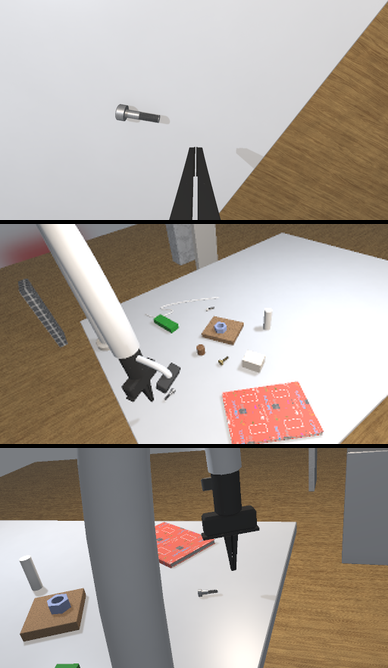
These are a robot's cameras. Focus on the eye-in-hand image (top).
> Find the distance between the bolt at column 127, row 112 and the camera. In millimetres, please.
around 190 millimetres
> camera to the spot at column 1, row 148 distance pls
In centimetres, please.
around 22.2 centimetres
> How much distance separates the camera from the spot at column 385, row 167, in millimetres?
around 1118 millimetres
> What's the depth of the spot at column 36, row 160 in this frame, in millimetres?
around 226 millimetres
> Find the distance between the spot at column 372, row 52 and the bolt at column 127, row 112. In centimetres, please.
around 113.7 centimetres
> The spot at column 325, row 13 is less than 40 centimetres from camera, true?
yep
